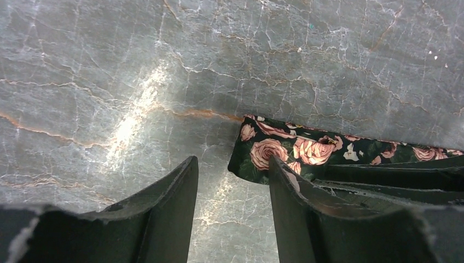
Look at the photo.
Along where the gripper points, the separation between its tips and the cloth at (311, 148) is 8 mm.
The arm's lateral step to align the jaws with the cloth is 51 mm right.
